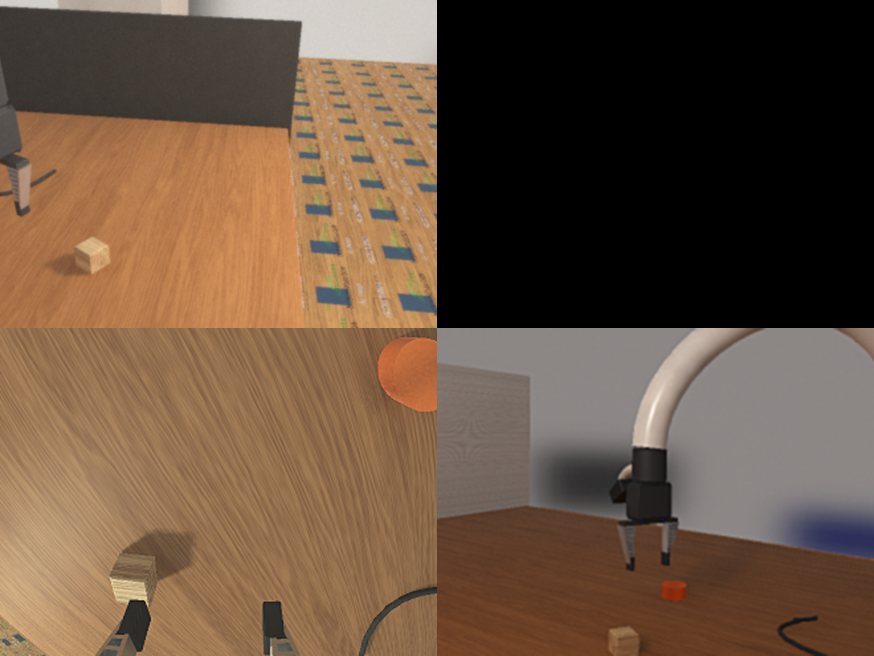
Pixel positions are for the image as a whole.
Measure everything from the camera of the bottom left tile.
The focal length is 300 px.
Is it a move to the right to line the TCP up with the cap? Answer in JSON.

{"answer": true}

aligned with the cube within 30 mm? Answer in JSON.

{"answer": false}

How far away does the cube sit from the point where this was shot in millimeters? Answer in JSON.

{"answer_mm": 195}

How far should I advance the hand so its fingertips are level with the cap in millimeters? Answer in JSON.

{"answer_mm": 63}

